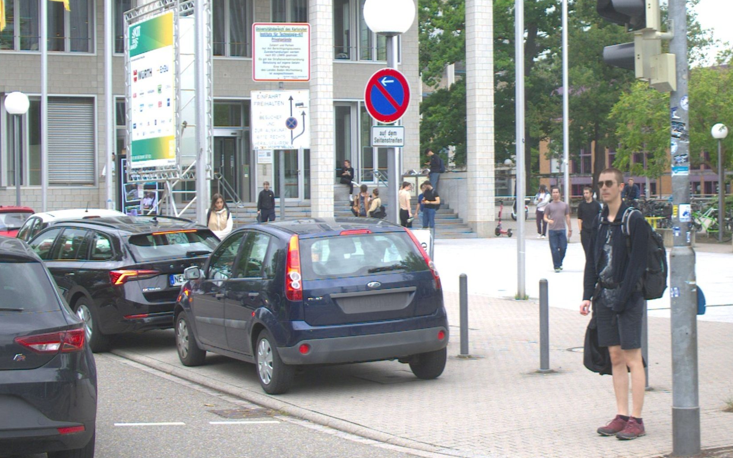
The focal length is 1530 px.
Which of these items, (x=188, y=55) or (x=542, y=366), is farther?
(x=188, y=55)

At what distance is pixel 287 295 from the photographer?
13.0 metres

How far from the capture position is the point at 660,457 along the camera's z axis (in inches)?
374

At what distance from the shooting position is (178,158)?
30471mm

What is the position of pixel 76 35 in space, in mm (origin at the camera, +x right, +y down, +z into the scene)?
(-10267, -6834, 54479)

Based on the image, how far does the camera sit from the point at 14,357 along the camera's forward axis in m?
7.96

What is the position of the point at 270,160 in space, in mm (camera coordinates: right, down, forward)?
(-3225, -2290, 51445)

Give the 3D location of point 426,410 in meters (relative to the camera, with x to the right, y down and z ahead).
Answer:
(0.47, 1.42, 12.06)

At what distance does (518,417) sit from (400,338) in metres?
1.80

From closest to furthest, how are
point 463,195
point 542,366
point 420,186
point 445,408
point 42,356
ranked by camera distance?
point 42,356 < point 445,408 < point 542,366 < point 420,186 < point 463,195

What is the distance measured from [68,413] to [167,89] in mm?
23451

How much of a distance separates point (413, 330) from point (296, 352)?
3.31 feet

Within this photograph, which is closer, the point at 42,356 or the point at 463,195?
the point at 42,356

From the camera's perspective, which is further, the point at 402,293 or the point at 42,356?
the point at 402,293

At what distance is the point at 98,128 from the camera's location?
162ft

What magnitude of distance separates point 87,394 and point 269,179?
43.4 metres

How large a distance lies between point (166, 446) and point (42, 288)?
8.18 ft

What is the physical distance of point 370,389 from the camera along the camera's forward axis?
1329cm

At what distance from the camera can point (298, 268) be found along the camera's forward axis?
1293 centimetres

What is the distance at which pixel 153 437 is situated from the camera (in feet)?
35.7

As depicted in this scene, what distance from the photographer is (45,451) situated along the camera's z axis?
314 inches

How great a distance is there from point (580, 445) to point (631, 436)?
0.36 meters

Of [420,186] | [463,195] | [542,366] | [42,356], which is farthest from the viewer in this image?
[463,195]
